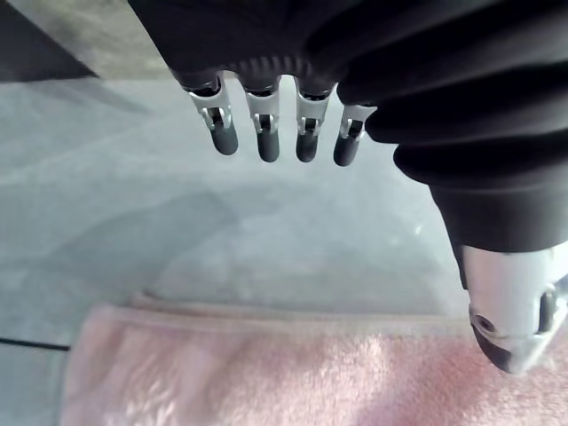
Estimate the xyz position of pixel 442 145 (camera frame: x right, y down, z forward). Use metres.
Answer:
(0.037, -0.018, 0.065)

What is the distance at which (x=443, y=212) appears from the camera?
7.9cm

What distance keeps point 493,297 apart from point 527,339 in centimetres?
1.9

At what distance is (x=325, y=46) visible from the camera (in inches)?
2.39

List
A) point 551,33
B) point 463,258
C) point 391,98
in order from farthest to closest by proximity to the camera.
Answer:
point 463,258, point 391,98, point 551,33

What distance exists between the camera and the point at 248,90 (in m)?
0.11

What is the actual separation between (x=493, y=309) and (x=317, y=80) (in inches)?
3.49

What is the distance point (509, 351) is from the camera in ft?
0.30

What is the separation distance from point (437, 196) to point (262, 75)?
6.2 centimetres

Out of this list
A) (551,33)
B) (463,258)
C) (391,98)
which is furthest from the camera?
(463,258)

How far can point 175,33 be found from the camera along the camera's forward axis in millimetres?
68

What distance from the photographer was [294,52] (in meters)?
0.07

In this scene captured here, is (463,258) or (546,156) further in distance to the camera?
(463,258)

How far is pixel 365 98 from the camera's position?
66 millimetres

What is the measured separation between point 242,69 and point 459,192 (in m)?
0.07

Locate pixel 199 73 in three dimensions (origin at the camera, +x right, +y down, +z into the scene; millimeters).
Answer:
(-29, -46, 84)

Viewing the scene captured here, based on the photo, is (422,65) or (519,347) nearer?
(422,65)

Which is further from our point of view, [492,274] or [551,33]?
[492,274]

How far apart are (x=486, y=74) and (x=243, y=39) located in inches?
2.09

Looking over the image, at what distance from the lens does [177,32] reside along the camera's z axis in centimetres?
6.8

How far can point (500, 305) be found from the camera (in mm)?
83

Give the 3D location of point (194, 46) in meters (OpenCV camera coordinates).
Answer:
(-0.026, -0.047, 0.072)
